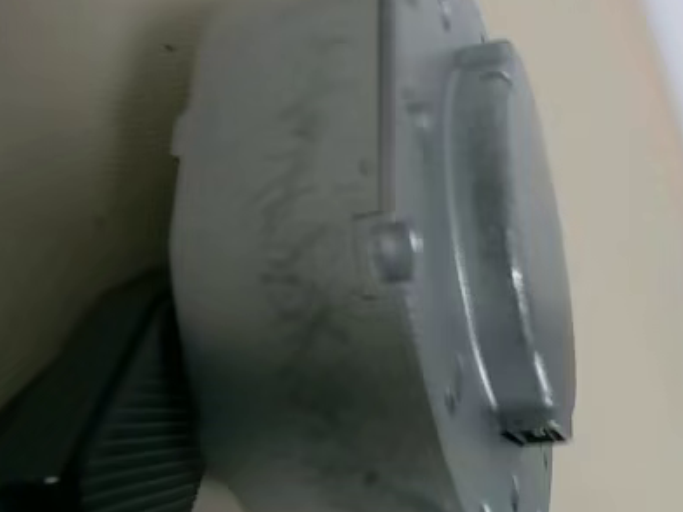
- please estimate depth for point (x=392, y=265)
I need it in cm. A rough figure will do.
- 6 centimetres
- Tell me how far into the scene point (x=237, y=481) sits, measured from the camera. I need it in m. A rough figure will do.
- 0.08 metres
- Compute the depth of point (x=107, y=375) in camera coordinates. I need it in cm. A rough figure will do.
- 7 centimetres
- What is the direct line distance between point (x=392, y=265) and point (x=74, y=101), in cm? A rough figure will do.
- 5 centimetres
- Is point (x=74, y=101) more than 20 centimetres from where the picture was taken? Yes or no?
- No
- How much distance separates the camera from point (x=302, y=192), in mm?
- 69 millimetres
